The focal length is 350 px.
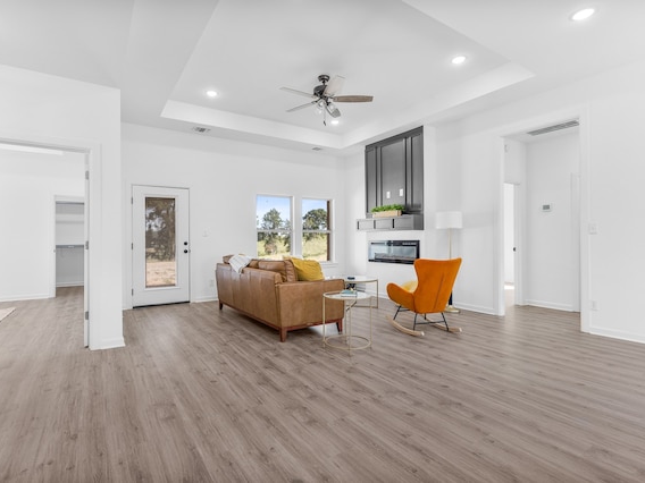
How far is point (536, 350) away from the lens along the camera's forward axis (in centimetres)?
357

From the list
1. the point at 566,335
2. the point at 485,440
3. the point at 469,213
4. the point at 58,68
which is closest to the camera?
the point at 485,440

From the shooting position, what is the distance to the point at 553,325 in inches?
181

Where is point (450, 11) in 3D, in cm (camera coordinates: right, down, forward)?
(105, -190, 292)

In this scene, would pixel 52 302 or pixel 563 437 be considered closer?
pixel 563 437

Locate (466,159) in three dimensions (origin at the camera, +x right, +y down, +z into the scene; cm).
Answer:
(229, -132, 567)

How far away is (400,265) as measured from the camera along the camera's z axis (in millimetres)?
6481

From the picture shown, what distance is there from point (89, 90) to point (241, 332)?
317cm

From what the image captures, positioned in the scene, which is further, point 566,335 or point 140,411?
point 566,335

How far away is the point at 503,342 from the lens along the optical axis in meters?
3.85

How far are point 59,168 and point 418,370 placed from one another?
789 centimetres

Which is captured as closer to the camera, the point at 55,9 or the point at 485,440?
the point at 485,440

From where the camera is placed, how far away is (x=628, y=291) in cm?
397

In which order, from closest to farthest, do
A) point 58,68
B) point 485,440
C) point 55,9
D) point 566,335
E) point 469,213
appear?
point 485,440, point 55,9, point 58,68, point 566,335, point 469,213

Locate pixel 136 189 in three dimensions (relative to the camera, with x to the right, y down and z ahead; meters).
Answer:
(-3.14, -0.87, 5.78)

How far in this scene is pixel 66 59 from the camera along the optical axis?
3194 millimetres

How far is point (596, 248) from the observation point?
13.8ft

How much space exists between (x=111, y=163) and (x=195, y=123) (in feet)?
7.40

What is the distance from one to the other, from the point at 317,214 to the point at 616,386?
602 centimetres

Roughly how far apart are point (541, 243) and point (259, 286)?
475cm

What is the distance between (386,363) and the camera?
321cm

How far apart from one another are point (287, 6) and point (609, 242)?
169 inches

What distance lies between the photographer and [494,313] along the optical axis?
526cm
